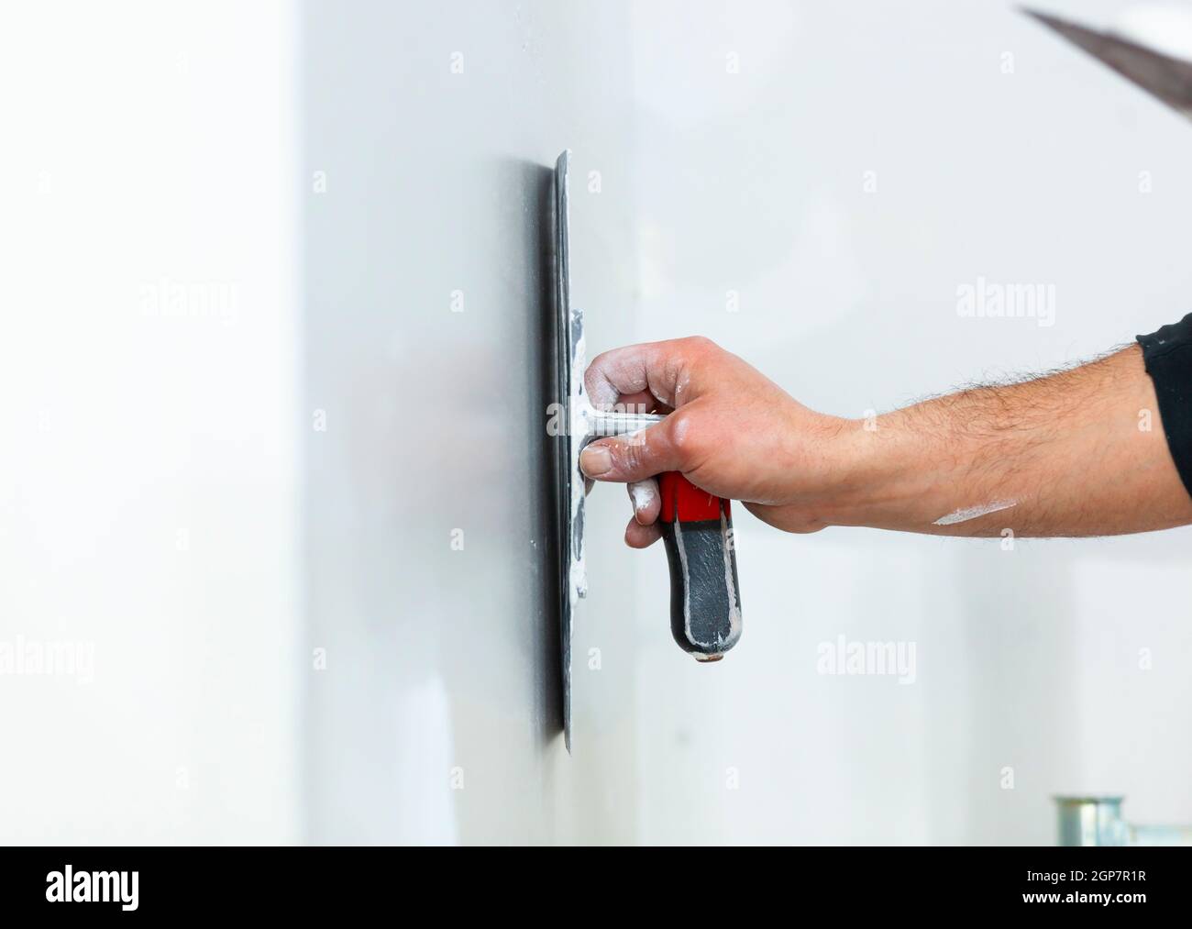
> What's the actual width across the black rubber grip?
The real-world width of the black rubber grip is close to 30 mm.
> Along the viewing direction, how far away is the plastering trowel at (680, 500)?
The z-distance from the camera to the plastering trowel at (680, 500) is 597 mm.
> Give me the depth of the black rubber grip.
The black rubber grip is at a depth of 586 mm.
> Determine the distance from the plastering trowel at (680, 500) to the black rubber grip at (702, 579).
From the plastering trowel at (680, 500) to the black rubber grip at (702, 579) it is 39 mm.
